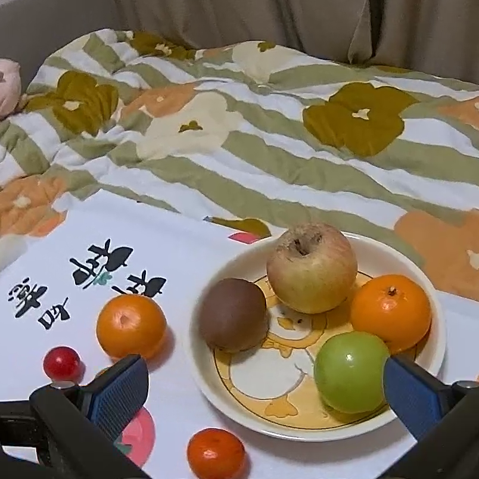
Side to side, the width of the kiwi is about 0.054 metres.
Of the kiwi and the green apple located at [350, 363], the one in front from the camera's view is the green apple.
